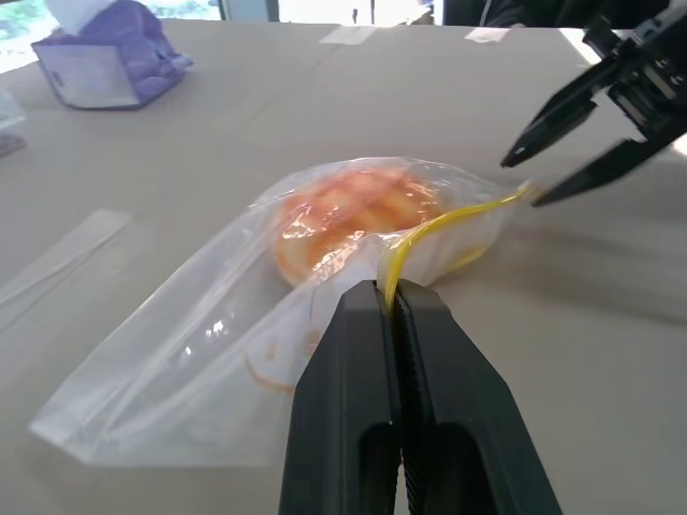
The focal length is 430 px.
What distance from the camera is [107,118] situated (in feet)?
1.308

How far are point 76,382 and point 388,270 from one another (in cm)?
15.2

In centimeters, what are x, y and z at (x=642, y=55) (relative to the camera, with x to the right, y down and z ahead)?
(14.6, -10.1, 20.4)

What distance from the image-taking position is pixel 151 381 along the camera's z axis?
171mm

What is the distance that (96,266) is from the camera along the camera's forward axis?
0.763ft

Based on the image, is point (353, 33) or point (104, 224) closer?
point (104, 224)

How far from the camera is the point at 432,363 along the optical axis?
67 mm

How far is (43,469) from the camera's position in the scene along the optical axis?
0.146 meters

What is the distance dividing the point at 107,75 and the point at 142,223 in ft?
0.721

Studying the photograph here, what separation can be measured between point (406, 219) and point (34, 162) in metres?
0.314

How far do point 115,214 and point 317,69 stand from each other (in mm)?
294

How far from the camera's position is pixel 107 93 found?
0.404 m

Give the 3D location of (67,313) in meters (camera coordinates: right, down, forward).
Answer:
(-0.134, 0.025, 0.206)

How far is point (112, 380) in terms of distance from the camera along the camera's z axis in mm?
172

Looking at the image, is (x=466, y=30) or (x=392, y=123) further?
(x=466, y=30)

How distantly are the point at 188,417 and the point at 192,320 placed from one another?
50mm

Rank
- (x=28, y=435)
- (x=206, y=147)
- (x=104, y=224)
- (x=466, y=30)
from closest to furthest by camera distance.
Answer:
1. (x=28, y=435)
2. (x=104, y=224)
3. (x=206, y=147)
4. (x=466, y=30)

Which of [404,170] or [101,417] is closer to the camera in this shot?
[101,417]

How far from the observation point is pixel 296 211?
0.672 feet

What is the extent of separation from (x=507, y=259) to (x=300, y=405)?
180 mm

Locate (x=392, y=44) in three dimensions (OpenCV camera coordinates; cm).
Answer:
(6.3, -27.2, 52.6)

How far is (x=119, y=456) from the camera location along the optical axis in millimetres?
147

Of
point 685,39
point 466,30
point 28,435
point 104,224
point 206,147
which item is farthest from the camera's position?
point 466,30
